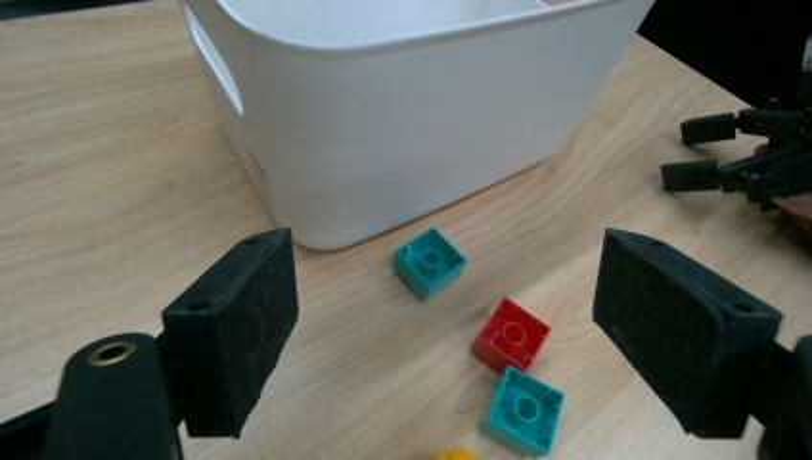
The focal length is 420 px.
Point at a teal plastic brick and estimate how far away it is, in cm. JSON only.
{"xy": [429, 263], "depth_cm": 25.9}
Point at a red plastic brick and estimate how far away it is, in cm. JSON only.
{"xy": [512, 338], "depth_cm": 23.6}
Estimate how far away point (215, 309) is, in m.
0.066
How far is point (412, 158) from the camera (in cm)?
21.9
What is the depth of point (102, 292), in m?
0.230
